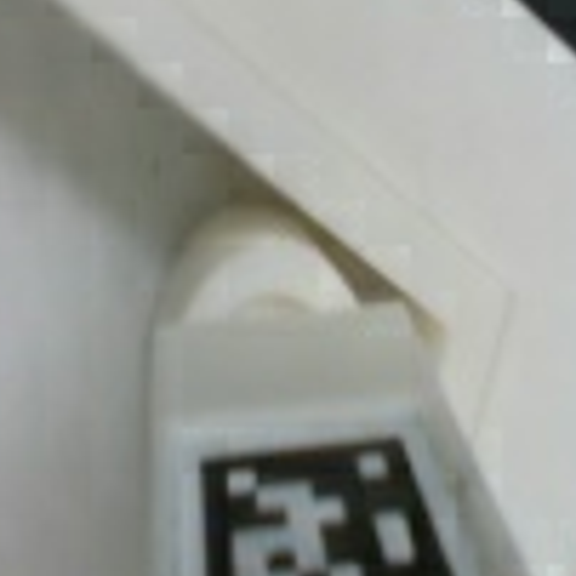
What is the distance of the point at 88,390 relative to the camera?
0.474ft

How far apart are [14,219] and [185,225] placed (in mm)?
26

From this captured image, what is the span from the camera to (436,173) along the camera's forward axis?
12.2 centimetres

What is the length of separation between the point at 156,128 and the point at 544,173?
0.193 feet

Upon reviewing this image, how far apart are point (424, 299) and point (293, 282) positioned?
0.02 metres

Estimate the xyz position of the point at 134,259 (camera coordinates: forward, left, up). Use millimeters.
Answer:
(143, 25, 3)

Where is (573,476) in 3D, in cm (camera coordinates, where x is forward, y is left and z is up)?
(13.0, -4.1, -1.5)

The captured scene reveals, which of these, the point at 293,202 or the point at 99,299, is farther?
the point at 99,299

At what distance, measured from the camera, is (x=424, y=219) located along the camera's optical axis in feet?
0.40

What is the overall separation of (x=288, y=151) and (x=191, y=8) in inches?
0.64

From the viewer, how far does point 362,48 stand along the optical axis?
4.68 inches

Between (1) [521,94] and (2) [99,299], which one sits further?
(2) [99,299]

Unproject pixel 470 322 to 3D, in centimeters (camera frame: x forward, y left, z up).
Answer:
(12.5, -2.5, -0.3)

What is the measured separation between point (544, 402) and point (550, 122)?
0.073 feet

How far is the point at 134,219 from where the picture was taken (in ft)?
0.47

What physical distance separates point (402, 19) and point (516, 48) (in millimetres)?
16

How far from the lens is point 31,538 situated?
145mm

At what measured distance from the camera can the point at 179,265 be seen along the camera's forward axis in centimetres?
14.0

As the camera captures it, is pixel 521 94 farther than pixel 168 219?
No

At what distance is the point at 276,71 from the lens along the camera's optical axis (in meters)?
0.12

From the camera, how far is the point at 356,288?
0.13 metres
